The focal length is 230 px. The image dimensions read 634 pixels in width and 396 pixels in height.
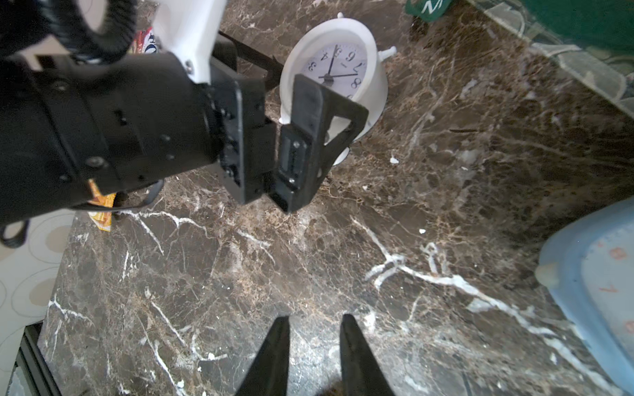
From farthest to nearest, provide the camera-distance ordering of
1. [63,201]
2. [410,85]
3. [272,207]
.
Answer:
[272,207] > [410,85] > [63,201]

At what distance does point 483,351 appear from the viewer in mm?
154

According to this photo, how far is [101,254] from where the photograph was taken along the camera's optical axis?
0.383 meters

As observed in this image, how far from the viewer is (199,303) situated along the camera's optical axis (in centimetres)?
26.9

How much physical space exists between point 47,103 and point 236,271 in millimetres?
201

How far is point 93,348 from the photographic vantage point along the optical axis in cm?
35.7

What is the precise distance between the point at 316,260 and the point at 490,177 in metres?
0.146

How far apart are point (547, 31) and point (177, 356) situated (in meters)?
0.437

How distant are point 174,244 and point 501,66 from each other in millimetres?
376

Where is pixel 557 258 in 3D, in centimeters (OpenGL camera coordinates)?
(12.4, -2.9, -12.3)

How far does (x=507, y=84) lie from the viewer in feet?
0.547

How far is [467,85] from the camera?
0.583 feet

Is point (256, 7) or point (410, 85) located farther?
point (256, 7)

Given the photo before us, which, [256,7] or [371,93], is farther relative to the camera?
[256,7]

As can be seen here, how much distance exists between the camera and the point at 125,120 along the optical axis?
9.4 cm

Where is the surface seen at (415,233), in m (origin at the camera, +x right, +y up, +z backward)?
(0.075, -0.025, -0.180)

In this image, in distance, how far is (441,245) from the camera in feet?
0.562

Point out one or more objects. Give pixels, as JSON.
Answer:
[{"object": "pale blue clock", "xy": [601, 295]}]
